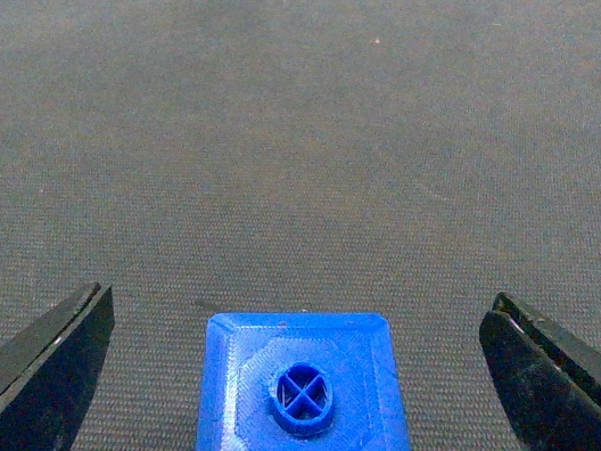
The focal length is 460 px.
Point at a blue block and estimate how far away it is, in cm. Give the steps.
Location: (295, 382)
Opposite edges: (203, 382), (397, 382)
Apparent span = 397 - 203 = 194 px
Physical span ≈ 4.4 cm
Distance = focal length · physical span / apparent span = 460 · 4.4 / 194 = 10.4 cm
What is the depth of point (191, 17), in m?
0.384
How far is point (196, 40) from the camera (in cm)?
35.4
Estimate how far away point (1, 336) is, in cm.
18.3
